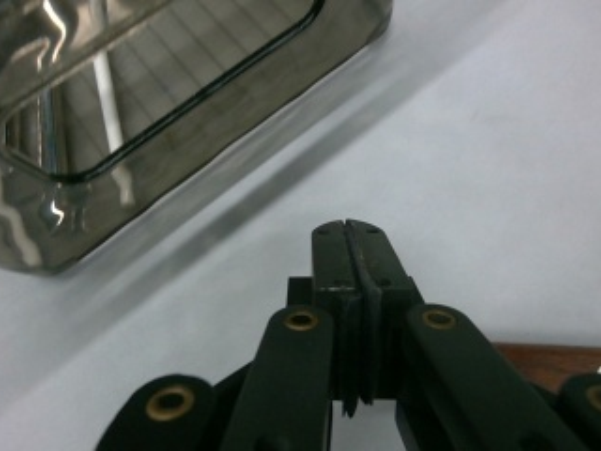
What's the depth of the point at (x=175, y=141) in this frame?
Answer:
approximately 11.5 cm
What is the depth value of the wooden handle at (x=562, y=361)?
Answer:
approximately 10.5 cm
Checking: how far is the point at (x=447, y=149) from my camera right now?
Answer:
approximately 13.1 cm
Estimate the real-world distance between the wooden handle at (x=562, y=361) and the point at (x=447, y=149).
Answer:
approximately 6.9 cm
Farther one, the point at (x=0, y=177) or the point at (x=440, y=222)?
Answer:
the point at (x=440, y=222)
